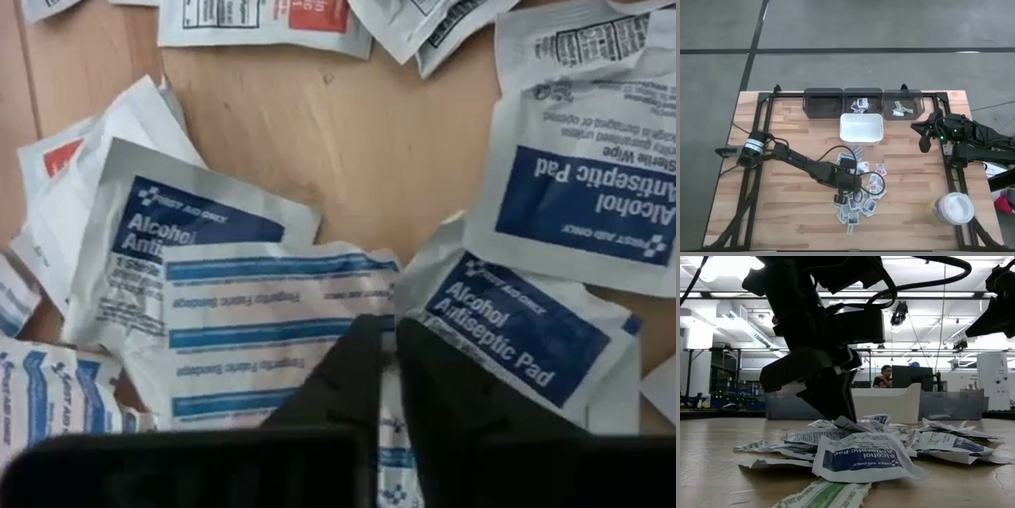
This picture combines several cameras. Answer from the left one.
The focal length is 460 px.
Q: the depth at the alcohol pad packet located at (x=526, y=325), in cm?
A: approx. 10.0 cm
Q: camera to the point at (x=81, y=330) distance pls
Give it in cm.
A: approx. 11.5 cm
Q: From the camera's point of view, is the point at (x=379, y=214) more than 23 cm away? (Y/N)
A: N
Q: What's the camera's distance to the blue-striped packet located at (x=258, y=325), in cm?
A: approx. 11.0 cm
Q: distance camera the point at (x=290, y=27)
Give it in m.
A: approx. 0.113 m
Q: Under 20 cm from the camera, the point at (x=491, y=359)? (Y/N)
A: Y
